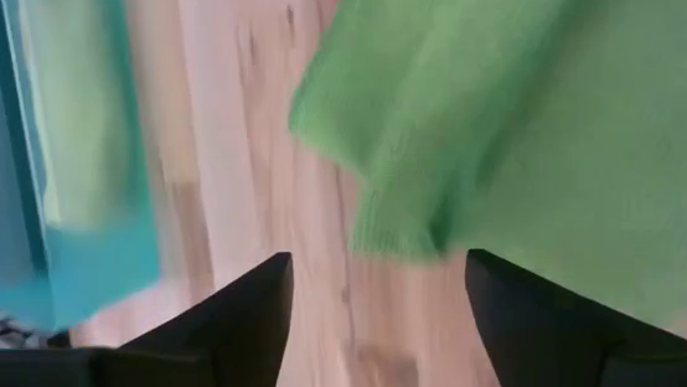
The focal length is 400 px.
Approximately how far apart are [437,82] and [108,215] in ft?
0.73

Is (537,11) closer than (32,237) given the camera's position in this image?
Yes

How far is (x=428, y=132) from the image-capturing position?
14.8 centimetres

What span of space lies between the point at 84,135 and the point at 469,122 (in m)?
0.23

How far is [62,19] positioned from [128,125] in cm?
7.0

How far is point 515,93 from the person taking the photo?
0.13m

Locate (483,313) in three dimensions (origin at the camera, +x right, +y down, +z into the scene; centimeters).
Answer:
(3.3, 2.8, 9.5)

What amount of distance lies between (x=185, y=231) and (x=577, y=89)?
217mm

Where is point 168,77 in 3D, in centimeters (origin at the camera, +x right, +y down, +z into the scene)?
(-10.4, -6.9, 23.7)

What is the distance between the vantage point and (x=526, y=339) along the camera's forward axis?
77 mm

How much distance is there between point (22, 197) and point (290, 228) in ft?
0.96

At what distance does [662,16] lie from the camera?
0.11 meters

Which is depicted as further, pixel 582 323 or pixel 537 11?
pixel 537 11

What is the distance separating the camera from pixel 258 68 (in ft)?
0.65

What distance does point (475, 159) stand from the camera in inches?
5.66

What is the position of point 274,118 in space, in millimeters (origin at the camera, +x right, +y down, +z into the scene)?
(-34, -37, 196)

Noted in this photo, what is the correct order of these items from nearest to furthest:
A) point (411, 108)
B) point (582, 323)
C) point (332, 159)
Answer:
1. point (582, 323)
2. point (411, 108)
3. point (332, 159)

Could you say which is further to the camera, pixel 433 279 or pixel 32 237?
pixel 32 237

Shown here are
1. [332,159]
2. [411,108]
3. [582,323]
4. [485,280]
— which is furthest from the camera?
[332,159]

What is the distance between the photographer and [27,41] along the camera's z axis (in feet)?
0.74

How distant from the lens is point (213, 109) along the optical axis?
219 mm

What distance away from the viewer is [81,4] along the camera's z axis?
0.24 m

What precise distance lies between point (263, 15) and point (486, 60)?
11.1 cm
